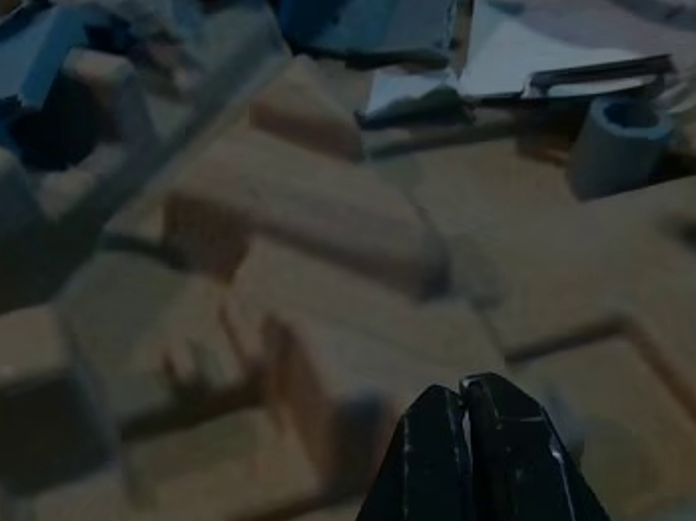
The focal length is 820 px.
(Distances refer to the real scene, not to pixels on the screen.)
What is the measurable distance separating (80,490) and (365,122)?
0.164 meters

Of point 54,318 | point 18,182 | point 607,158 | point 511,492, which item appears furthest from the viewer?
point 607,158

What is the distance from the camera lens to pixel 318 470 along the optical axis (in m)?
0.180

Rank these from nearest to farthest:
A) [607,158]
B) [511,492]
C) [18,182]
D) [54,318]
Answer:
1. [511,492]
2. [54,318]
3. [18,182]
4. [607,158]

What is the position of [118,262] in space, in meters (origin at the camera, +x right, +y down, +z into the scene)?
(-0.065, 0.000, 0.237)

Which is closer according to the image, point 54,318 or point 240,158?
point 54,318

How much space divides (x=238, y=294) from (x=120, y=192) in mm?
60

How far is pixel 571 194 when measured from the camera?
0.273 meters

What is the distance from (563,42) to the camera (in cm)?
30.7

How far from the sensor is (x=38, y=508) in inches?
6.76

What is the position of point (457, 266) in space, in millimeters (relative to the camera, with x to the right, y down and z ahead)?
(33, 2, 235)

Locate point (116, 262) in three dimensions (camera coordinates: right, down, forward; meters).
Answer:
(-0.066, 0.000, 0.237)

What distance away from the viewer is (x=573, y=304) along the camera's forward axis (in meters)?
0.226

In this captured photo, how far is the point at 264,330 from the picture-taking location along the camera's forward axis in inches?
7.76

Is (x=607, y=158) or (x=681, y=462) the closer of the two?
(x=681, y=462)

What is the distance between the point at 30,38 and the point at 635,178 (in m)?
0.194

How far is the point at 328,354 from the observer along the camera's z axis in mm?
179

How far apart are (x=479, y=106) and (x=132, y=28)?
0.123m

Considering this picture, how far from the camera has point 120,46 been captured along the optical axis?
0.278 metres

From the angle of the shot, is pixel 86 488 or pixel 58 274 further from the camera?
pixel 58 274

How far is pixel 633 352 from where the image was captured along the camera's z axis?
21.7cm

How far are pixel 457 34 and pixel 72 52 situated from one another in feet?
0.517

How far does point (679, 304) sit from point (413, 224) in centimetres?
8.2
